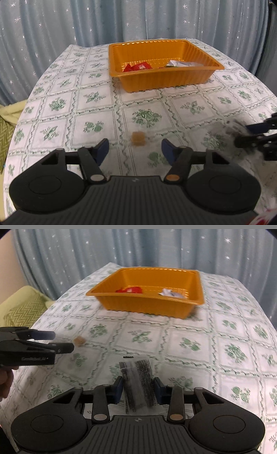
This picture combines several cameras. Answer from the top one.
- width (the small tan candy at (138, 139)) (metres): 0.024
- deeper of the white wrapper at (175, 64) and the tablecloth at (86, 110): white wrapper
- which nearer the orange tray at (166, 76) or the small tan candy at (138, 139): small tan candy
